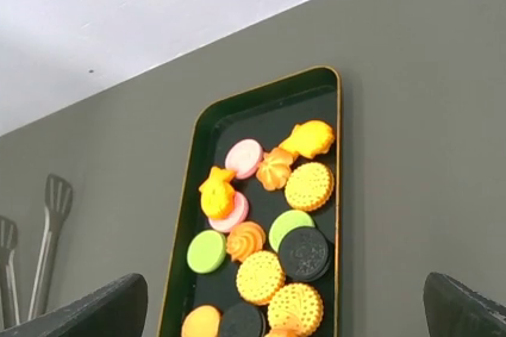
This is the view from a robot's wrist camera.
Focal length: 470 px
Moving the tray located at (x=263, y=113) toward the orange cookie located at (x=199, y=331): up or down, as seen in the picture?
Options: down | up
down
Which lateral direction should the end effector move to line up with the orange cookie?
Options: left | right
left
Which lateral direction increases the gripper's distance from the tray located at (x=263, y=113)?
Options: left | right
right
